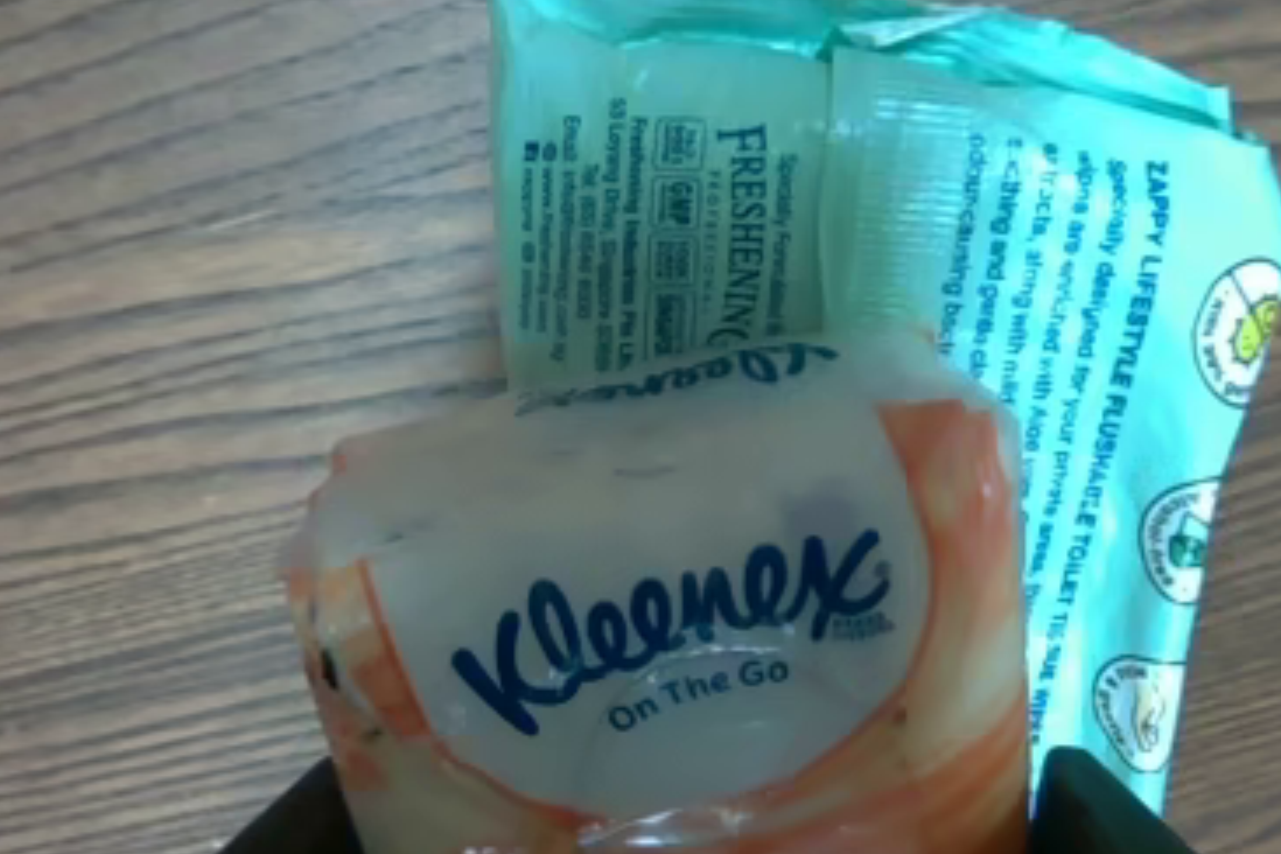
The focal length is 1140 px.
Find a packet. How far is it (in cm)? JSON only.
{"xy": [656, 575], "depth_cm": 7.6}
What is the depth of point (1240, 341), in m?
0.097
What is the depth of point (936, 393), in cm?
8.0
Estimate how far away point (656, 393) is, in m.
0.085
